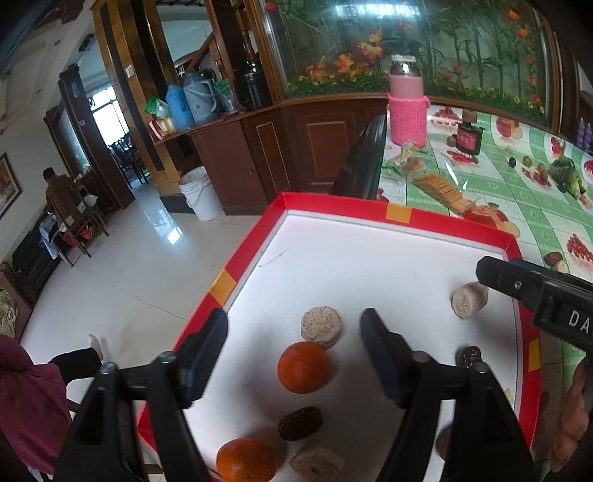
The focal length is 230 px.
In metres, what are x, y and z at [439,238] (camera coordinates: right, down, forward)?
(0.145, -0.012, 0.196)

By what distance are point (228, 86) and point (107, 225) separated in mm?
2699

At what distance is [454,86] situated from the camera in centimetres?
74.8

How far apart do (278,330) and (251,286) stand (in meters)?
0.05

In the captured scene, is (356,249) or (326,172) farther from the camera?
(326,172)

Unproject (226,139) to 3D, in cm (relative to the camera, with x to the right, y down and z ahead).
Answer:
(-41.0, -66.4, 121.7)

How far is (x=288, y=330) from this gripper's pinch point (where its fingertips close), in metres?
0.04

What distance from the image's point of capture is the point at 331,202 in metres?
0.23

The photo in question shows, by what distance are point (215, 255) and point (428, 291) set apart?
4.631ft

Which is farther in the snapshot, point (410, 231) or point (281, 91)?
point (281, 91)

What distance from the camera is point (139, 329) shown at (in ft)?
3.66

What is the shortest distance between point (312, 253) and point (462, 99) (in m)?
1.31

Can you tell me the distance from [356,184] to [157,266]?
165.1 cm

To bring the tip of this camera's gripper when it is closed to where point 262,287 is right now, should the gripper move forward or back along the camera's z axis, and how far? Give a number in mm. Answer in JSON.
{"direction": "forward", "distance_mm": 64}

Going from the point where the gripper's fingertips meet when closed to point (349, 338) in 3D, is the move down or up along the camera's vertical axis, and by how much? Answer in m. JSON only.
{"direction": "down", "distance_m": 0.027}

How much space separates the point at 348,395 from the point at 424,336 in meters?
0.07

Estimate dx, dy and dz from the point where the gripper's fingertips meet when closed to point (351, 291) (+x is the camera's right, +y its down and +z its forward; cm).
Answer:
(4.6, -0.2, 4.6)

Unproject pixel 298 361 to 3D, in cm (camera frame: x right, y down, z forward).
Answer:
(0.2, 6.1, 11.6)

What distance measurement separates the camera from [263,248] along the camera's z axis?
22.2 centimetres

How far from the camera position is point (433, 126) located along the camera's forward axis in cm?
42.6

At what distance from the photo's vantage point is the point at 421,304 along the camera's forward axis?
0.16m

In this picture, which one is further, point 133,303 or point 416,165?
point 133,303

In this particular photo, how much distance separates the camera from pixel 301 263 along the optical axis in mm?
205

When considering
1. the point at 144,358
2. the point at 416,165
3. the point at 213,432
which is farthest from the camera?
the point at 144,358

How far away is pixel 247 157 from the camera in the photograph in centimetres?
128.0

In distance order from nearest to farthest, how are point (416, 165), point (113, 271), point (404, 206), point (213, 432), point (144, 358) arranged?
point (213, 432) < point (404, 206) < point (416, 165) < point (144, 358) < point (113, 271)

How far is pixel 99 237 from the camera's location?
2.27 m
